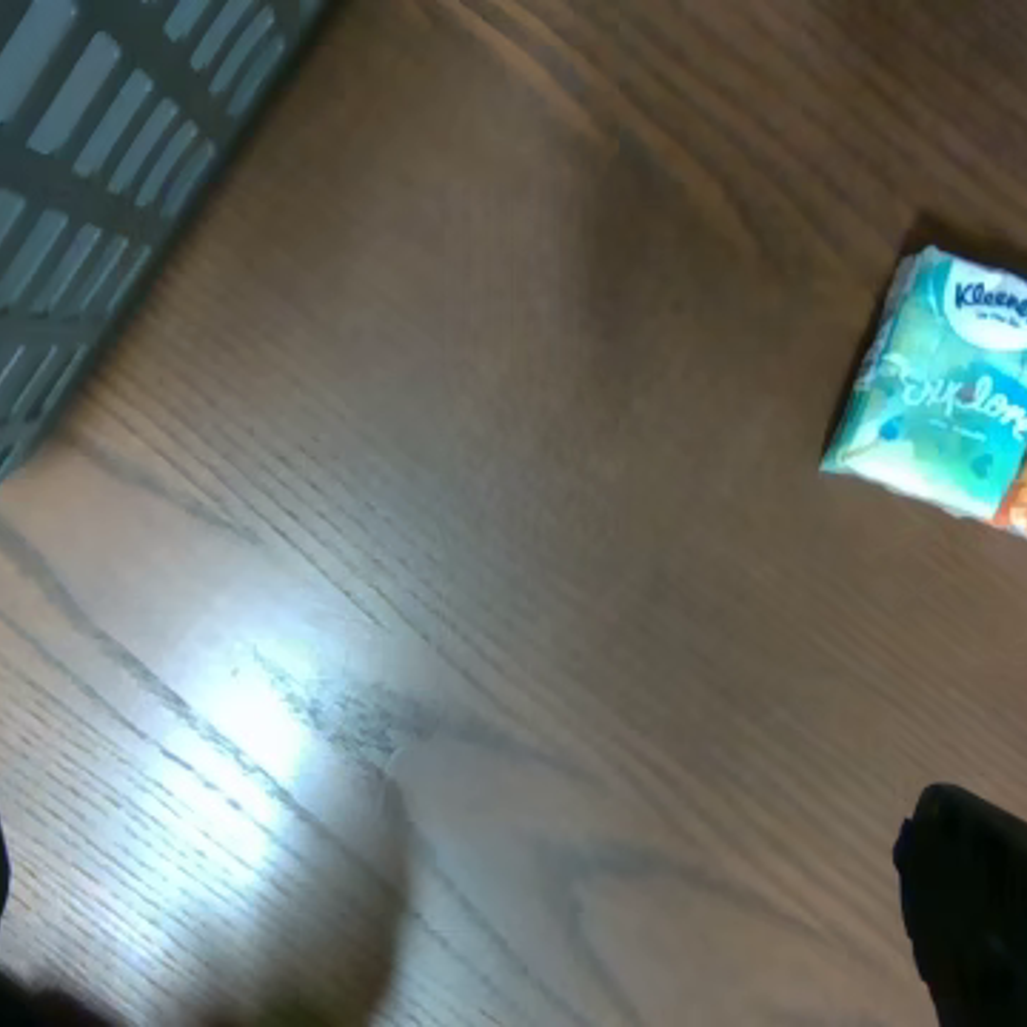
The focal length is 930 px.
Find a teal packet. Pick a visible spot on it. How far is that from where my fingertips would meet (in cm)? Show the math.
Where the fingertips would meet: at (435, 843), depth ≈ 9.5 cm
Teal packet: at (979, 329), depth ≈ 28.1 cm
Forward = object depth - fingertip depth = 28.1 - 9.5 = 18.6 cm
Right of the fingertips ≈ 16.5 cm
Down from the fingertips ≈ -9.1 cm
Total distance = sqrt(forward^2 + right^2 + down^2) = sqrt(18.6^2 + 16.5^2 + (-9.1)^2) = 26.5 cm
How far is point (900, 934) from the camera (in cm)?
33.3
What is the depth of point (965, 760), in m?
0.325
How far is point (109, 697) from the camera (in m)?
0.344
